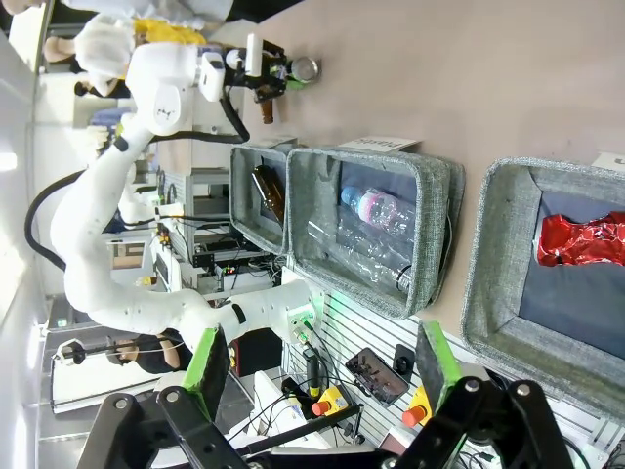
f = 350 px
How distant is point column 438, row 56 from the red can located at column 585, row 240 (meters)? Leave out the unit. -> 0.33
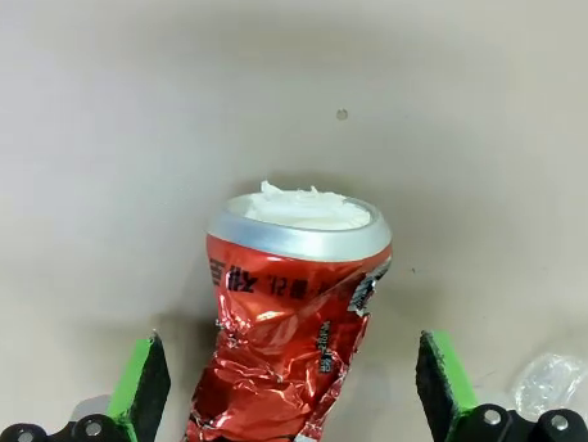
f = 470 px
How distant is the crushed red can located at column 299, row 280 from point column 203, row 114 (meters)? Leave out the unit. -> 0.07
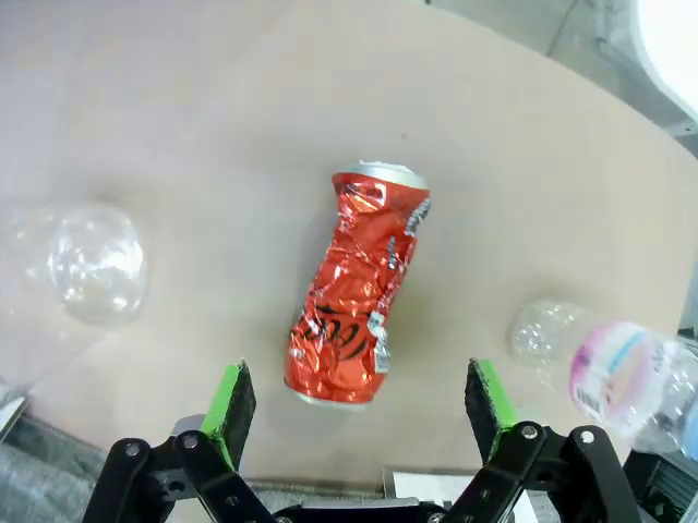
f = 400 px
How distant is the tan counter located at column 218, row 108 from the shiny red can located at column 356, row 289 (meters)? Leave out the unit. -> 0.13
